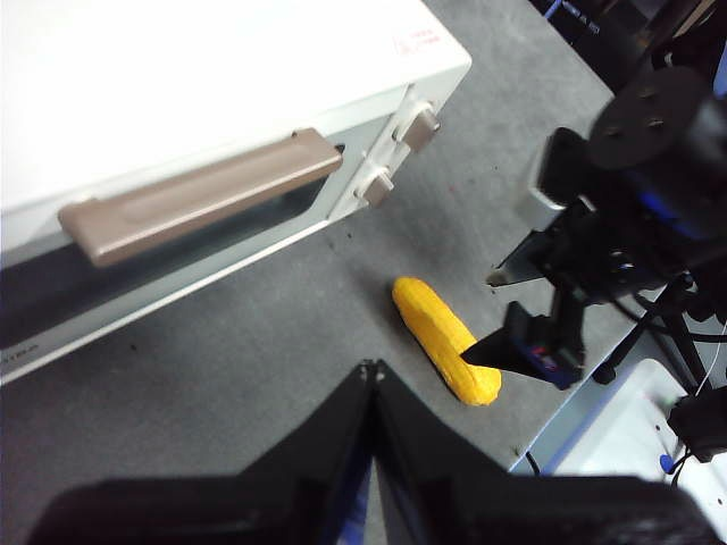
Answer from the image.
For a straight-on approach to the oven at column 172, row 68, shift the end effector 9.6 cm to the left and 7.6 cm up.
The depth of the oven is 24.7 cm.
Relative to the end effector, the corn falls on the right.
For the fingertips to be even with the corn, the arm must advance 29.4 cm.
